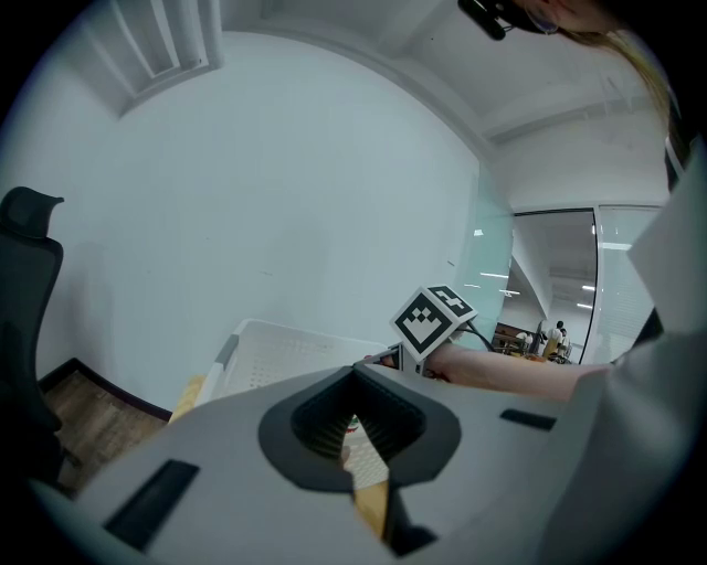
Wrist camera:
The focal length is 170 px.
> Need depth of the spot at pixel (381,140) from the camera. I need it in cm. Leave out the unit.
72.9
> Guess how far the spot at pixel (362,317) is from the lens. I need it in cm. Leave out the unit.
82.2
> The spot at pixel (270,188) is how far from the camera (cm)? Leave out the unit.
58.0
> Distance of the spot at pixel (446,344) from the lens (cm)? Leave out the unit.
18.3
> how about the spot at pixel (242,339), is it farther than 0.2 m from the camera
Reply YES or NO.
YES
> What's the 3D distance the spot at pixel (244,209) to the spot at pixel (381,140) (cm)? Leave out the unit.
76.9
